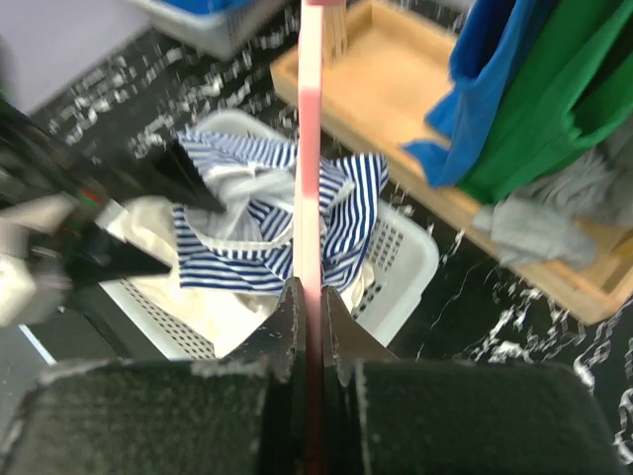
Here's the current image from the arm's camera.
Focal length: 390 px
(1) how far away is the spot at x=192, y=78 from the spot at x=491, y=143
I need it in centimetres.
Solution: About 53.4 centimetres.
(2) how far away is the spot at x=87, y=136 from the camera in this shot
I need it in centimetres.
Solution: Depth: 65.2 centimetres.
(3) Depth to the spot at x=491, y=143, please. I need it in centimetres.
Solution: 39.4 centimetres or so.
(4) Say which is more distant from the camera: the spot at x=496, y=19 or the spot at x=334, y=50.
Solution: The spot at x=334, y=50 is further away.
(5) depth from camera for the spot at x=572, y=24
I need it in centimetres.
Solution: Depth: 25.0 centimetres.
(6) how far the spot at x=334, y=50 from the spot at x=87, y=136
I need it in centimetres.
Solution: Somewhere around 44.3 centimetres.
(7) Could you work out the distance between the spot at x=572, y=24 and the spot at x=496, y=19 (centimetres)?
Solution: Looks like 5.5 centimetres.
